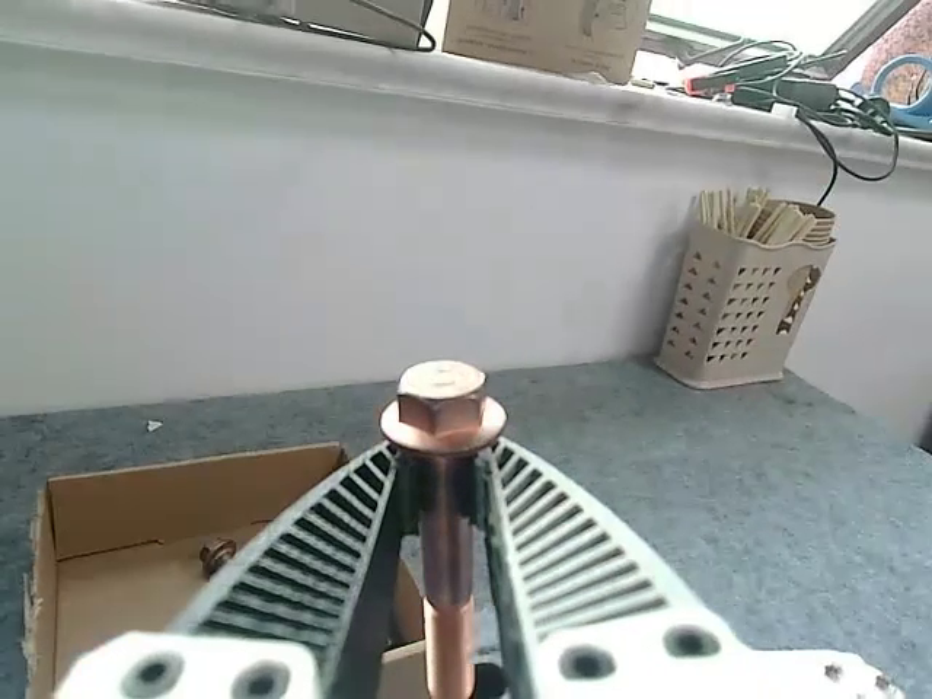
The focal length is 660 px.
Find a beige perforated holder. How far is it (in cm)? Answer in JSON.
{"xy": [743, 299], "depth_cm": 62.0}
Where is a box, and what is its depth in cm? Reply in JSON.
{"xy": [571, 37], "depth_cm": 49.7}
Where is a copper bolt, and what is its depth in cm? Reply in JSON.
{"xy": [441, 418], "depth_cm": 10.5}
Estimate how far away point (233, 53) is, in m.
0.38
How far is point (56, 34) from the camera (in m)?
0.34
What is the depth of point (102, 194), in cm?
40.9
